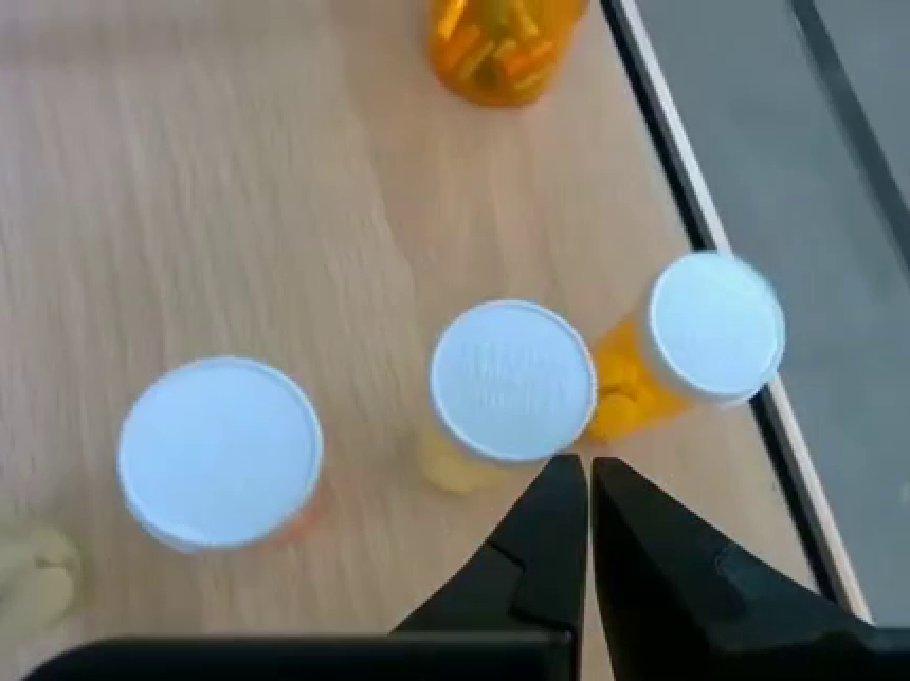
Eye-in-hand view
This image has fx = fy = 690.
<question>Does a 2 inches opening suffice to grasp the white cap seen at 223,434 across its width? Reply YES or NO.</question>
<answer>YES</answer>
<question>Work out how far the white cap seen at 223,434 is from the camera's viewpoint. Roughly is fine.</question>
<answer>It's roughly 0.09 meters from the lens.</answer>
